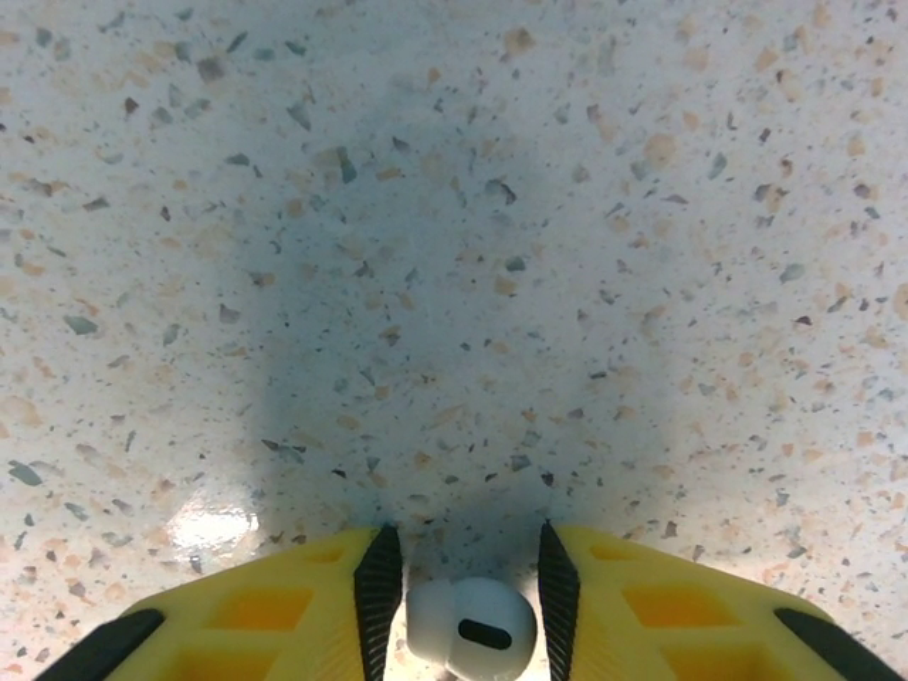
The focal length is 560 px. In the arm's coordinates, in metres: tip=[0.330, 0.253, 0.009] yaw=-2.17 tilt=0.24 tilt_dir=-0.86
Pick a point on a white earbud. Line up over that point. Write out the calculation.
White earbud: at (471, 624)
Spot straight below the gripper: (464, 552)
Offset right in the image ≈ 0.000 m
Offset up in the image ≈ -0.006 m
Image right, in the arm's axes = (cos(yaw), sin(yaw)) = (cos(-2.17), sin(-2.17)) = (-0.564, -0.826)
Image up, in the arm's axes = (-sin(yaw), cos(yaw)) = (0.826, -0.564)
Move = offset right × image right + offset up × image up = 0.000 × (-0.564, -0.826) + (-0.006) × (0.826, -0.564) = (-0.005, 0.003) m
Goal = tip + move = (0.330, 0.253) + (-0.005, 0.003) = (0.325, 0.256) m
Distance to move = √((-0.005)² + 0.003²) = 0.006 m
Lined up before moving (within 0.02 m)? 0.006 < 0.02, so yes
